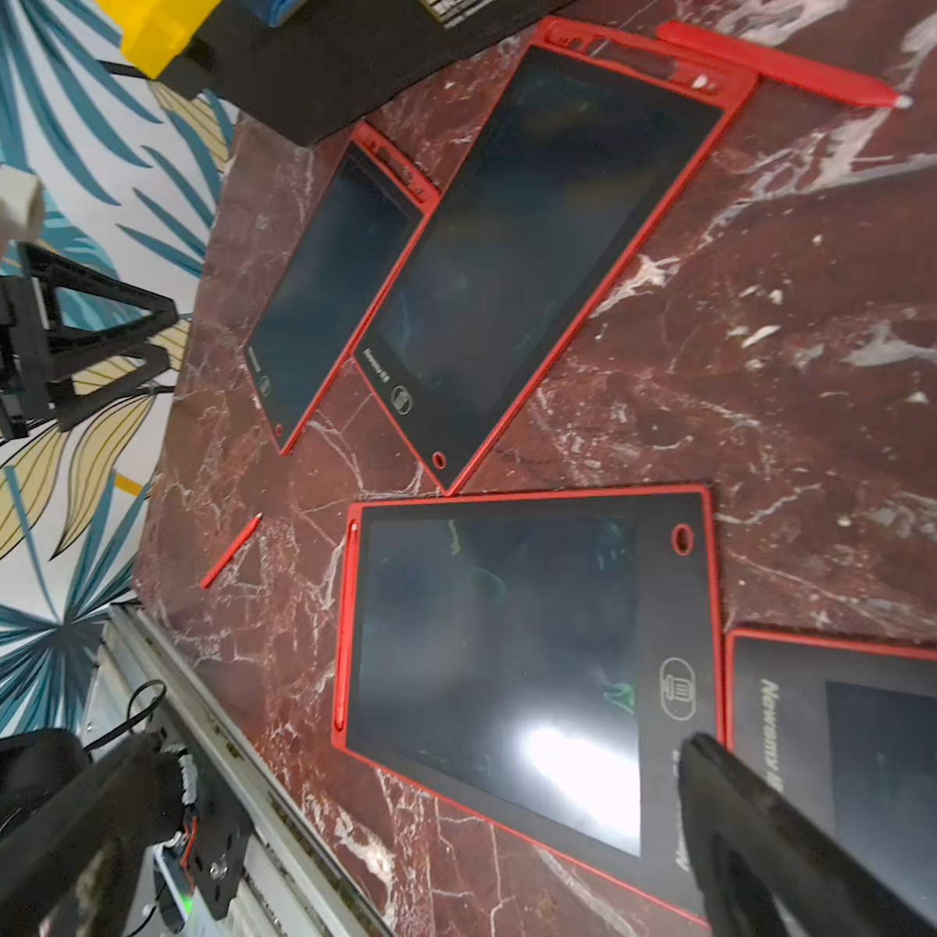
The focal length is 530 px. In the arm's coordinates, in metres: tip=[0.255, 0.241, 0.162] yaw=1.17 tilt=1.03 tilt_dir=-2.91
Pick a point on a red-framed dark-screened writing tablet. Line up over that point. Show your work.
Red-framed dark-screened writing tablet: at (531, 642)
Spot straight below the gripper: (693, 701)
Gap right in the picture ≈ -0.068 m
Gap up in the picture ≈ 0.019 m
Picture right, in the arm's axes = (cos(yaw), sin(yaw)) = (cos(1.17), sin(1.17)) = (0.390, 0.921)
Picture up, in the arm's axes = (-sin(yaw), cos(yaw)) = (-0.921, 0.390)
Move = gap right × picture right + gap up × picture up = -0.068 × (0.390, 0.921) + 0.019 × (-0.921, 0.390) = (-0.044, -0.055) m
Target = tip + move = (0.255, 0.241) + (-0.044, -0.055) = (0.211, 0.186) m
Length of the move = √((-0.044)² + (-0.055)²) = 0.070 m
Lined up already (within 0.02 m)? 0.070 ≥ 0.02, so no
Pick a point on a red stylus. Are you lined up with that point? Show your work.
Red stylus: at (250, 529)
Spot straight below the gripper: (693, 701)
Gap right in the picture ≈ -0.342 m
Gap up in the picture ≈ 0.102 m
Picture right, in the arm's axes = (cos(yaw), sin(yaw)) = (cos(1.17), sin(1.17)) = (0.390, 0.921)
Picture up, in the arm's axes = (-sin(yaw), cos(yaw)) = (-0.921, 0.390)
Move = gap right × picture right + gap up × picture up = -0.342 × (0.390, 0.921) + 0.102 × (-0.921, 0.390) = (-0.227, -0.275) m
Target = tip + move = (0.255, 0.241) + (-0.227, -0.275) = (0.028, -0.034) m
Length of the move = √((-0.227)² + (-0.275)²) = 0.357 m
Lined up (within 0.02 m)? 0.357 ≥ 0.02, so no
